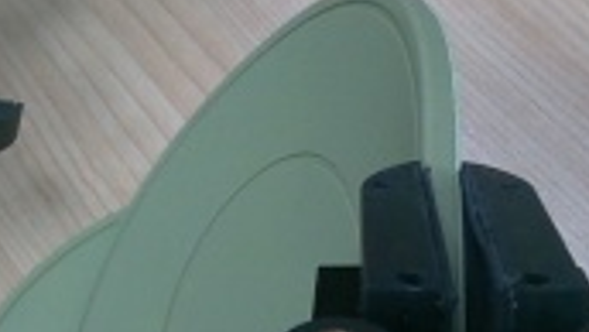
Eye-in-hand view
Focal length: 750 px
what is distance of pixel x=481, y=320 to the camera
82 mm
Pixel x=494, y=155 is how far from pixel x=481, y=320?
140 mm
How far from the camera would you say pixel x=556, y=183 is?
205 mm
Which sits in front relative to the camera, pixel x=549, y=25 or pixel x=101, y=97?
pixel x=549, y=25
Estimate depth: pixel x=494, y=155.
215 mm
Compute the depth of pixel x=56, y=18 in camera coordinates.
306 mm
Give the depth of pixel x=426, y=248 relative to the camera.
84 mm
